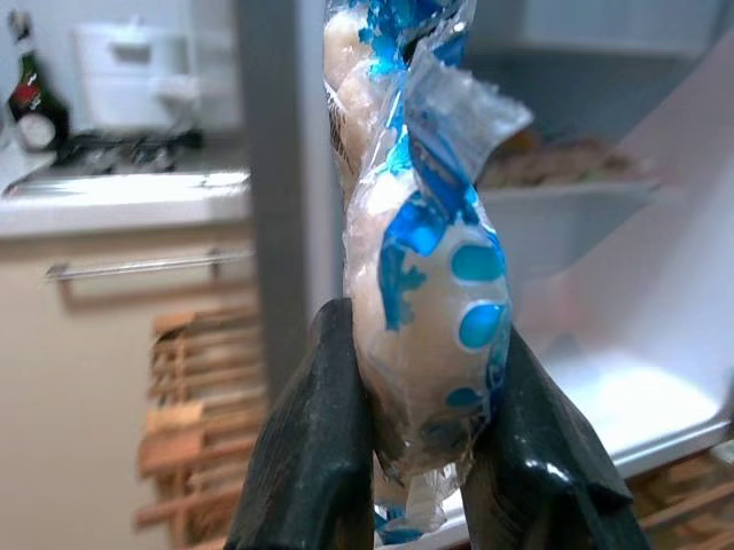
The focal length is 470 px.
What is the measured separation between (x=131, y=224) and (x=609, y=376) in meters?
0.56

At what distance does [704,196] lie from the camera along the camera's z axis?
0.39 metres

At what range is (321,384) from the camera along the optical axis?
64 millimetres

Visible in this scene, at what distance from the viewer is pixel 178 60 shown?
0.81 m

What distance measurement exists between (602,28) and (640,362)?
312mm

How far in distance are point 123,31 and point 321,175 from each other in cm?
79.5

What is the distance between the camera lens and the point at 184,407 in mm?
441

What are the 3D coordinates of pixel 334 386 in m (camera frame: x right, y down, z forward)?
(-0.005, 0.015, 0.063)

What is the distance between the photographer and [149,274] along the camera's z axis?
60.5cm

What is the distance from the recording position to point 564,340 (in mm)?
506

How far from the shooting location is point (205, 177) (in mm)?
650

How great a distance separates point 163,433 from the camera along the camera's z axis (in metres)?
0.41

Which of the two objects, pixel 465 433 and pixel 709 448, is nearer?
pixel 465 433

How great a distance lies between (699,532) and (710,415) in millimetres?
101

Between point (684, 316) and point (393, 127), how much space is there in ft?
1.48

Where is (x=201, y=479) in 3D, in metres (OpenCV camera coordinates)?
(-0.139, 0.169, 0.383)

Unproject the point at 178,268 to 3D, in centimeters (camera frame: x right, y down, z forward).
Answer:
(-25.2, -0.8, 61.6)

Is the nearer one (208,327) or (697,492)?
(697,492)

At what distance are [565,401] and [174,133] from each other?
36.39 inches

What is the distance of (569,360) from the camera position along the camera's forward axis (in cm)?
47.5

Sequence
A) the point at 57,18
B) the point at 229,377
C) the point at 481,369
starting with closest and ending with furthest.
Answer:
1. the point at 481,369
2. the point at 229,377
3. the point at 57,18

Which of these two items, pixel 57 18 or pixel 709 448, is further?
pixel 57 18

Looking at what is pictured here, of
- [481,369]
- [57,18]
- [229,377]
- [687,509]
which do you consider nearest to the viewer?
[481,369]
